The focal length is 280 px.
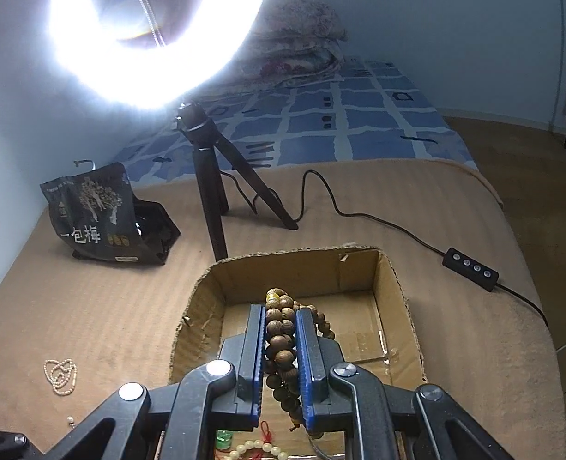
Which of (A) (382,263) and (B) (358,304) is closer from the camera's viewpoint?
(A) (382,263)

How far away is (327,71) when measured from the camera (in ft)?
2.969

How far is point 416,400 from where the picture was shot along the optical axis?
0.064 m

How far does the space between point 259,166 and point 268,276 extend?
32.1 cm

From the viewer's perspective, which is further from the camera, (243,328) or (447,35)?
(447,35)

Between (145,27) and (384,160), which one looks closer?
(145,27)

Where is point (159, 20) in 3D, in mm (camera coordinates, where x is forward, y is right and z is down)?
(185, -109, -189)

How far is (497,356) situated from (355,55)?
1461 mm

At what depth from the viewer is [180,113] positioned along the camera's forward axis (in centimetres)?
26.6

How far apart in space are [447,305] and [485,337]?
5.6 centimetres

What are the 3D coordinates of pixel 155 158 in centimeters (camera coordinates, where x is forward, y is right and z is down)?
(68.5, -33.6, -19.3)

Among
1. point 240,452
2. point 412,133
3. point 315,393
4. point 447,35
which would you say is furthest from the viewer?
point 447,35

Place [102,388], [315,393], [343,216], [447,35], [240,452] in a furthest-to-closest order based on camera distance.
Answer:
[447,35]
[343,216]
[102,388]
[240,452]
[315,393]

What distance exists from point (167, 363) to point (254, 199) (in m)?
0.269

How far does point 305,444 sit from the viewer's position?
6.99 inches

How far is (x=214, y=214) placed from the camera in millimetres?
307

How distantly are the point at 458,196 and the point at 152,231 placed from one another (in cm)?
43.9

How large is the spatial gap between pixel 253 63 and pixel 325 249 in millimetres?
907

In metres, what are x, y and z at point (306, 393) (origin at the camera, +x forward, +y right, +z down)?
(0.070, 0.007, 0.045)

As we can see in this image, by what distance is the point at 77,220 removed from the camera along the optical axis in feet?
1.206

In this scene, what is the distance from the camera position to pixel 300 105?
78.0 centimetres

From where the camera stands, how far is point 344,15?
1.086 m

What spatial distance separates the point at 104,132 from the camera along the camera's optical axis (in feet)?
2.577
